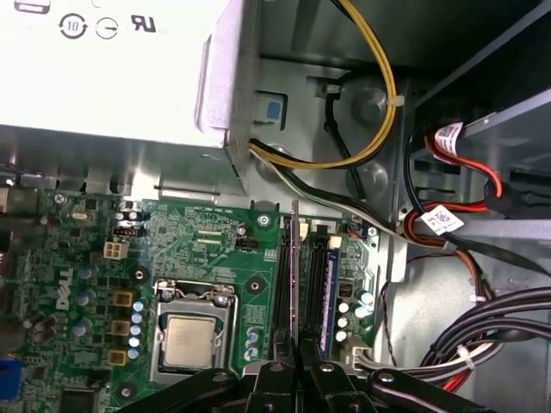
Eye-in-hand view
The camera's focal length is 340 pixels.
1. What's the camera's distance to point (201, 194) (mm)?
231 mm.
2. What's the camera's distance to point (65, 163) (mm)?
152 mm.
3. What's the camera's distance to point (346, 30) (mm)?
196 mm.
